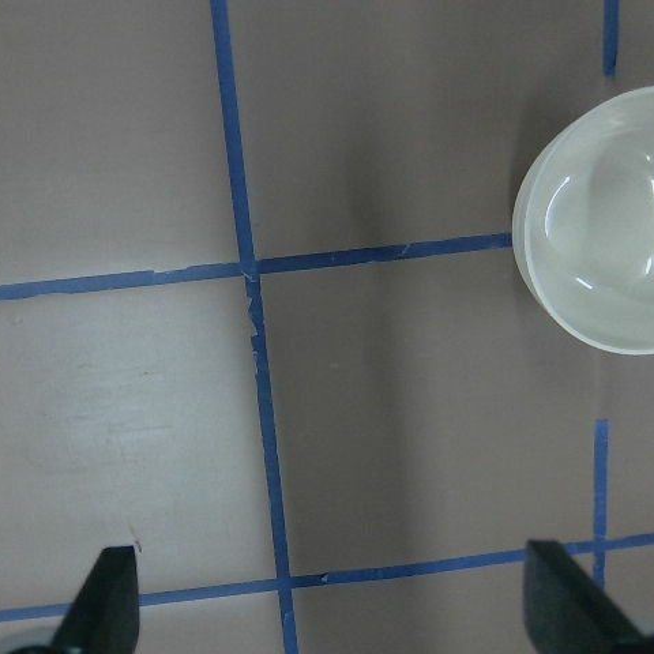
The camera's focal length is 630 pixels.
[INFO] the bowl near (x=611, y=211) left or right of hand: Right
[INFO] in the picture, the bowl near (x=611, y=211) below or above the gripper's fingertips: Above
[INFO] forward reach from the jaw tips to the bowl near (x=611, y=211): 28 cm
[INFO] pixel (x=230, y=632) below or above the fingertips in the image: Below
